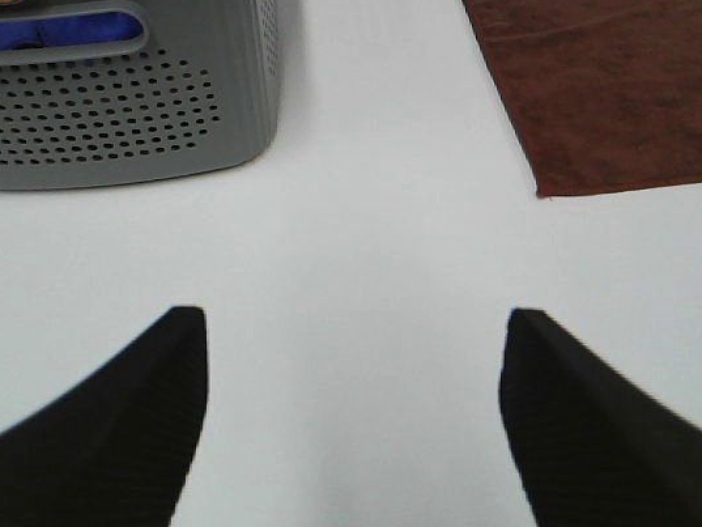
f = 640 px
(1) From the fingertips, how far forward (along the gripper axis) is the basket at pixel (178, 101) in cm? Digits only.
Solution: 30.2
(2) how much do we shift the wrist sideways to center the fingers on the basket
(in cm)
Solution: left 10.9
